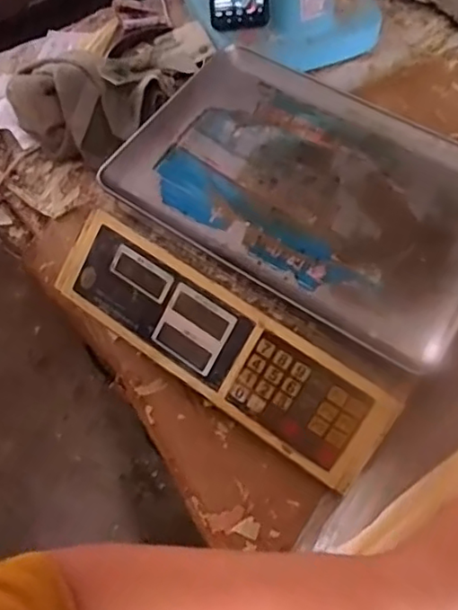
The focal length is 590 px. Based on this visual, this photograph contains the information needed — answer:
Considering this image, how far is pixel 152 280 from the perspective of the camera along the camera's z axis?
551mm

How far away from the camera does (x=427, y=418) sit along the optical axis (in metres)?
0.537

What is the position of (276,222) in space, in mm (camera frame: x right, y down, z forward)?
(42, -75, 534)

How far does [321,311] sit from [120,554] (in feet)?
0.823

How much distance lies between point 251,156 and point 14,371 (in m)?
0.719

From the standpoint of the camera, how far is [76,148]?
27.39 inches

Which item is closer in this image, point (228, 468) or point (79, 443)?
point (228, 468)

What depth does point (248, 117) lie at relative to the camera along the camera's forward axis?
58.7cm

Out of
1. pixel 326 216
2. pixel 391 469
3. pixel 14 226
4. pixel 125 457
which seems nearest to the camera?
pixel 391 469

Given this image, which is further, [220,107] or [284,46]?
[284,46]

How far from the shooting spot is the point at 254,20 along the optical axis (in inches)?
29.53

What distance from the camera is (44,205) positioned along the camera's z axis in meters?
0.693

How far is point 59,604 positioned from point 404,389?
11.73 inches

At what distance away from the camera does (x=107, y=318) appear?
1.890 ft

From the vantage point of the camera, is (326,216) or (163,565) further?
(326,216)

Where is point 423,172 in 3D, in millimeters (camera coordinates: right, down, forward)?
(181, -125, 562)

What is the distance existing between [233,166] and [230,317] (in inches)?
5.84

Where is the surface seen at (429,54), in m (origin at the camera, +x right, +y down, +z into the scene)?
(0.268, -0.336, 0.796)

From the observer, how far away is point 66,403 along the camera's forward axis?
1044mm

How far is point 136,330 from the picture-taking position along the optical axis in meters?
0.560

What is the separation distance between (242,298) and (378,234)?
13.5cm

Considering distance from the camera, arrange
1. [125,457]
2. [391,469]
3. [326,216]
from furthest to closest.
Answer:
1. [125,457]
2. [326,216]
3. [391,469]

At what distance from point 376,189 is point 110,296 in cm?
27.2
